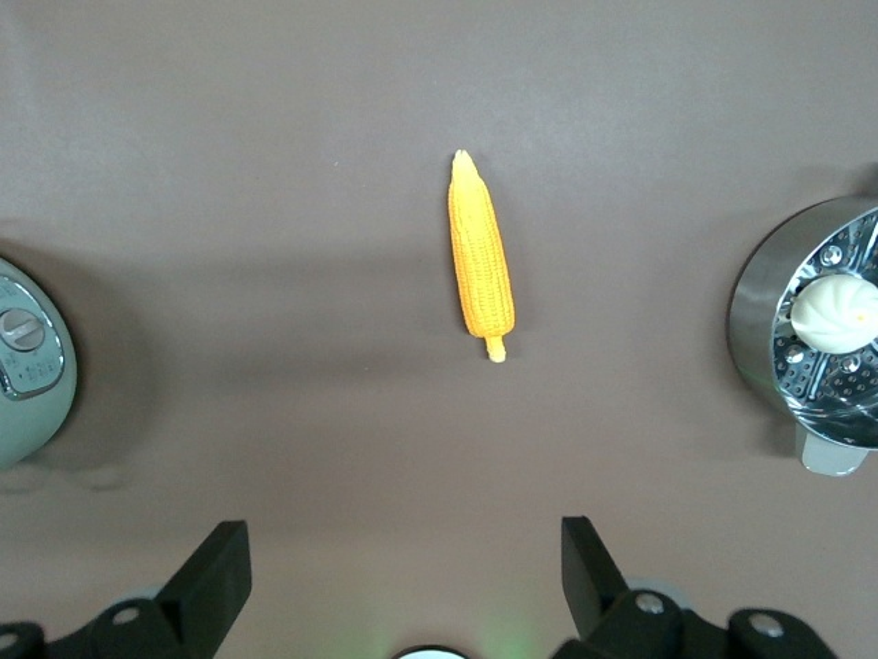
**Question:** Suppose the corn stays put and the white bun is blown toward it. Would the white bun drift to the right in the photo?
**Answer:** no

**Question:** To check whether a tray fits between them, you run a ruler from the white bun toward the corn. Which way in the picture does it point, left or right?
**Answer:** left

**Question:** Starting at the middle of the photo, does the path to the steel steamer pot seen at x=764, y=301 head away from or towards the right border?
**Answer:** towards

